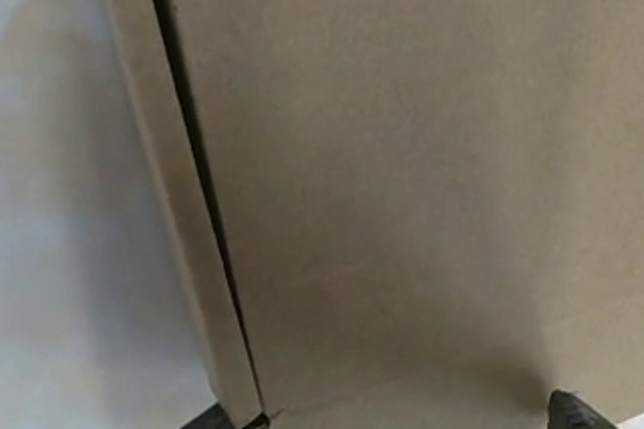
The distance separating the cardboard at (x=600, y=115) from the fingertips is 6.5 centimeters.
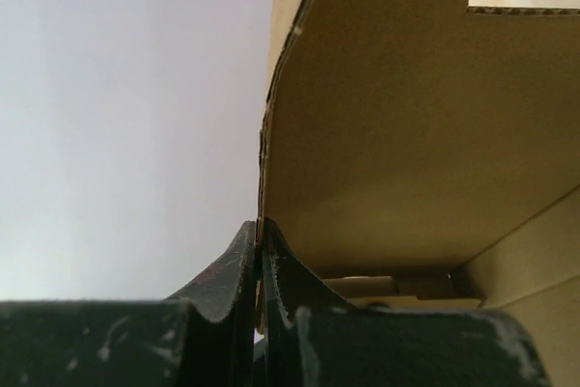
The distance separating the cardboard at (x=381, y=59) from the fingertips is 8.1 centimeters.
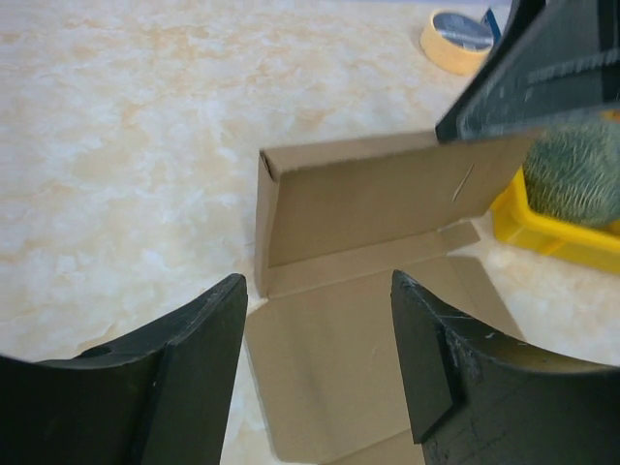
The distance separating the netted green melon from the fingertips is 32.4 centimeters.
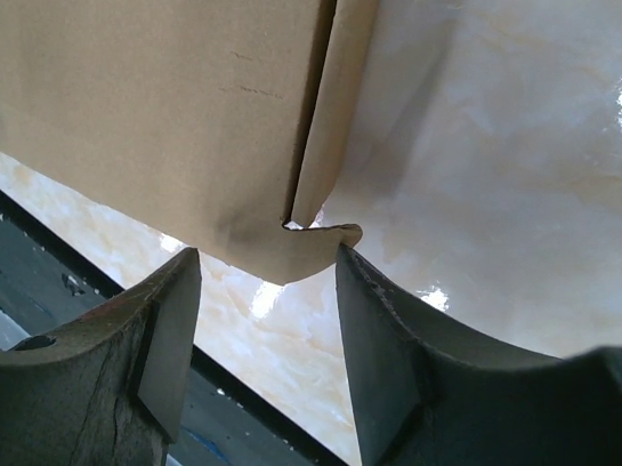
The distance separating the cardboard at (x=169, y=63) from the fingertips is 6.8 centimeters.
